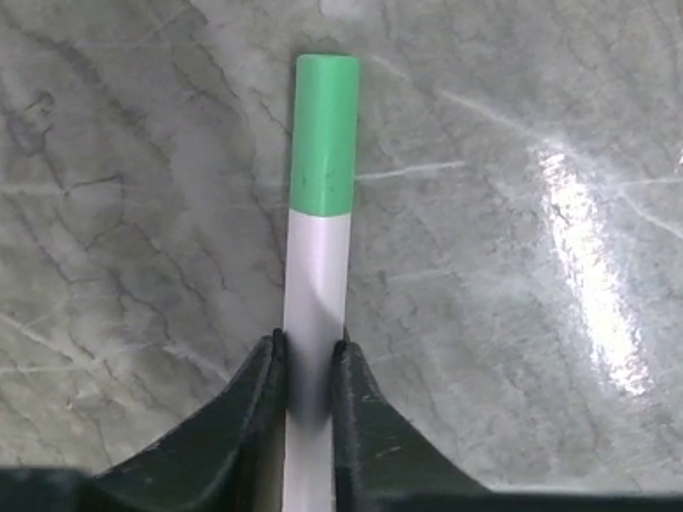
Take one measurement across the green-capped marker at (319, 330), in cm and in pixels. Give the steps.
Actual size: about 1.2 cm
Edge pixels: (284, 328), (342, 332)
Size in pixels = sqrt((342 - 284)^2 + (332 - 328)^2) = 58 px
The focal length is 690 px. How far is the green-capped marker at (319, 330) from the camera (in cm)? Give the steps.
Depth = focal length * actual size / size in pixels = 690 * 1.2 / 58 = 14.3 cm
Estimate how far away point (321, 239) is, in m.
0.138
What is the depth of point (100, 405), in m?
0.157
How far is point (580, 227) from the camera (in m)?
0.146
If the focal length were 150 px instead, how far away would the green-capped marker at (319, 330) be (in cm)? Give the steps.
Depth = focal length * actual size / size in pixels = 150 * 1.2 / 58 = 3.1 cm
